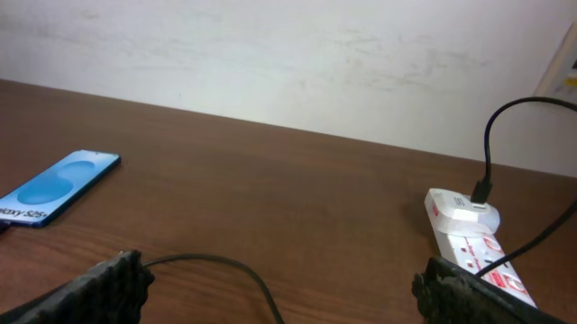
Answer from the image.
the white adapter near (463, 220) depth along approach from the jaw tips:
0.200 m
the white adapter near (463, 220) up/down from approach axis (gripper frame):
0.127 m down
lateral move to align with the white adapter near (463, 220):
0.200 m right
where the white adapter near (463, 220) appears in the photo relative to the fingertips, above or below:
above
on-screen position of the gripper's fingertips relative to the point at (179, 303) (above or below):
above
